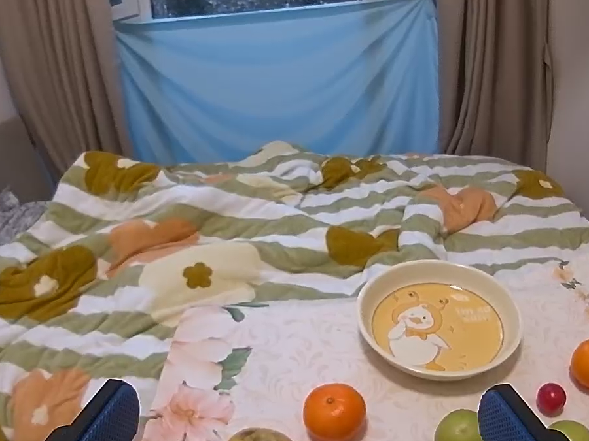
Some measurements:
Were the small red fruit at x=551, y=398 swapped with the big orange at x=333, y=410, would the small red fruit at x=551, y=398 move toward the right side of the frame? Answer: no
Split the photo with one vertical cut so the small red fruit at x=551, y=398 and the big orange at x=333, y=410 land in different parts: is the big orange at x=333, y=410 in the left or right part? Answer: left
